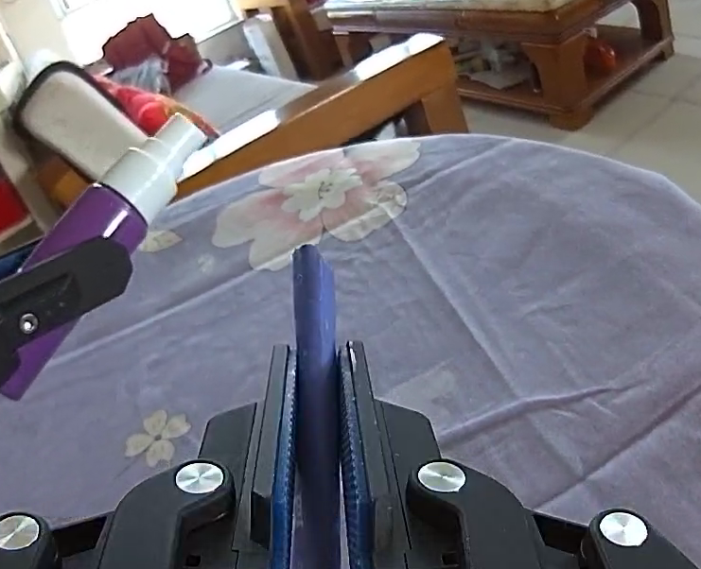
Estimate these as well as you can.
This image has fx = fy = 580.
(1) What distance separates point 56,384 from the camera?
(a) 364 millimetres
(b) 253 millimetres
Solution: a
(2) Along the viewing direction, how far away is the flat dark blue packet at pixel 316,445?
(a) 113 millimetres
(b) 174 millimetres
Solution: a
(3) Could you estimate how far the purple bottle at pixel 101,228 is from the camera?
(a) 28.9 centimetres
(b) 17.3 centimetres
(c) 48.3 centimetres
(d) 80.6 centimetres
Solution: b
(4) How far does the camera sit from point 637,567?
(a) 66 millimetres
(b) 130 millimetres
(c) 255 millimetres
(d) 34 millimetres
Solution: a
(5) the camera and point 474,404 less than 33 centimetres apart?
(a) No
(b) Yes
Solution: b
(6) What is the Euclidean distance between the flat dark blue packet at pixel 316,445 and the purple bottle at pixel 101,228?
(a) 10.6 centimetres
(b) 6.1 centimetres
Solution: a
